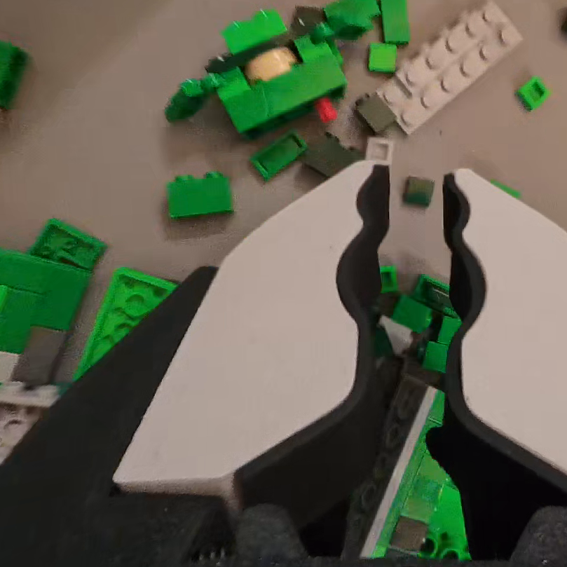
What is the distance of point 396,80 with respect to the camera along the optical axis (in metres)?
0.158

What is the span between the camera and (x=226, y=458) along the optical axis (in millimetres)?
71

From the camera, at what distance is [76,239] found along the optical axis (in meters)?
0.172

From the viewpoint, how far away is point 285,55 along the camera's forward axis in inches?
5.92

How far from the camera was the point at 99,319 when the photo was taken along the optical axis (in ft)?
0.551

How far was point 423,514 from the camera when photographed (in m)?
0.151

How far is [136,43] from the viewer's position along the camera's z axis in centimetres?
16.8
